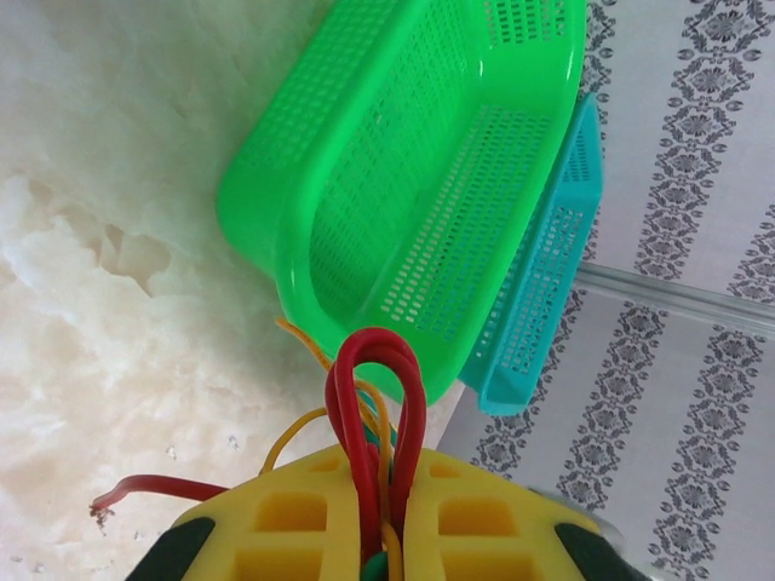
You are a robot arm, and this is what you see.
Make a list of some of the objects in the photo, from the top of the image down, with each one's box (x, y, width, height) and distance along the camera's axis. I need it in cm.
1. green plastic basket: [218, 0, 368, 403]; 40.8 cm
2. blue plastic basket: [460, 94, 143, 321]; 68.8 cm

